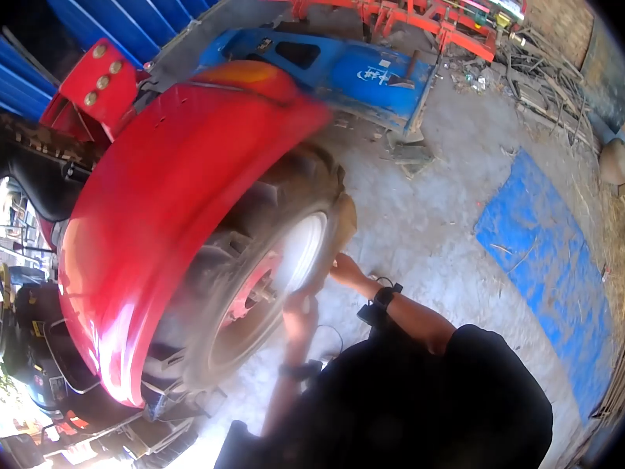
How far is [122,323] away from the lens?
259 millimetres

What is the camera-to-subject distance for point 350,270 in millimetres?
560

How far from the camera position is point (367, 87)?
1134mm

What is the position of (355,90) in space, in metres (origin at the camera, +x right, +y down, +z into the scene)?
(0.245, -0.809, 1.165)

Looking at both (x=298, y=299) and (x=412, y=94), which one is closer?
(x=298, y=299)

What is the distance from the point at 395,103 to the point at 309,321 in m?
1.166

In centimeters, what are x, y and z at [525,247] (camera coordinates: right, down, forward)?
(169.3, 10.0, 133.8)

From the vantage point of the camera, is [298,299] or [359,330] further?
[359,330]

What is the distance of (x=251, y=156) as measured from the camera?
358 millimetres

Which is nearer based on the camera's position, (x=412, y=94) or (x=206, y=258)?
(x=206, y=258)

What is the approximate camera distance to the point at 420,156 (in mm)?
1449

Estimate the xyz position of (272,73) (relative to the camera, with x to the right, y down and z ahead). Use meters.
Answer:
(-0.082, -0.339, 0.418)

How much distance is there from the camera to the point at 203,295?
17.17 inches

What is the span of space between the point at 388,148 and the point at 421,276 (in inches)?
36.05

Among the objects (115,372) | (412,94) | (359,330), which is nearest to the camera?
(115,372)

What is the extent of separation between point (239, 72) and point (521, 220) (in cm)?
206.7

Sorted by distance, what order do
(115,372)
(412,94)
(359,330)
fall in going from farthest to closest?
(359,330), (412,94), (115,372)

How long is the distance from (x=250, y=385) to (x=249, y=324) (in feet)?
2.410

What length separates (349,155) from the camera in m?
1.668

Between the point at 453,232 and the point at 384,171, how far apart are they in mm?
638

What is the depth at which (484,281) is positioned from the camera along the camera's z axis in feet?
4.445

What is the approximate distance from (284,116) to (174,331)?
1.567ft

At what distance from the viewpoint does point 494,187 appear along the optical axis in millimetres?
1451
